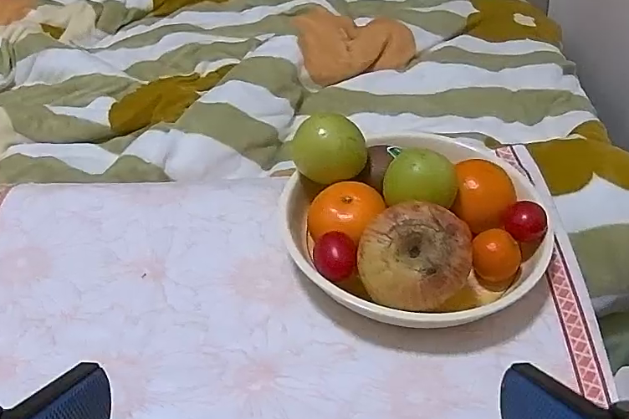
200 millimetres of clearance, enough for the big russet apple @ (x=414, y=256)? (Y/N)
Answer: Y
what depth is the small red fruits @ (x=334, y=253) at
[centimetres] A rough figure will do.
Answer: 40 centimetres
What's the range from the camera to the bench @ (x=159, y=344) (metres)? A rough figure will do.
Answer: 0.41 metres
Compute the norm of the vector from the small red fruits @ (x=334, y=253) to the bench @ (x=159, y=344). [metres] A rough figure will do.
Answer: 0.13 metres
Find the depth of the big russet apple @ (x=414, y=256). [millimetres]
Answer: 377 millimetres
